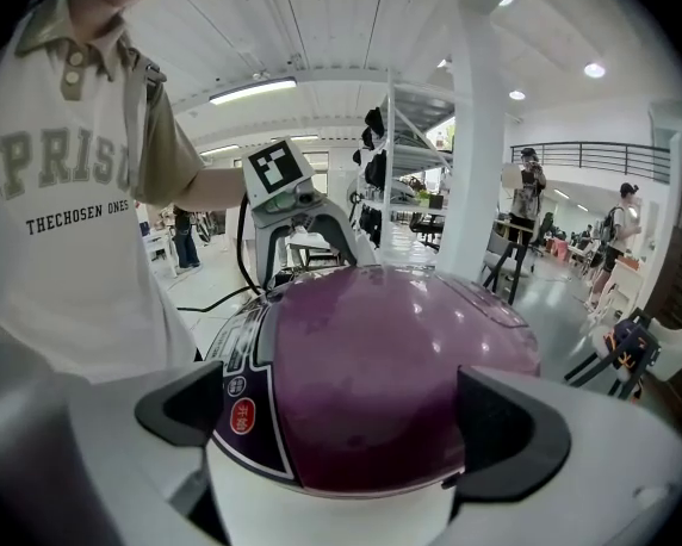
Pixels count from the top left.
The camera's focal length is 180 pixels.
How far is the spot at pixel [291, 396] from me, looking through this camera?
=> 0.089 metres.
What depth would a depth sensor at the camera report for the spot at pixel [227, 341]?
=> 0.149 metres.
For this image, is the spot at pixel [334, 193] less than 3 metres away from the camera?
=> Nope.
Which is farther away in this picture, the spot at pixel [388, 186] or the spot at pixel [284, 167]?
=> The spot at pixel [388, 186].
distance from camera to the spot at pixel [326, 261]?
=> 2.162 metres.
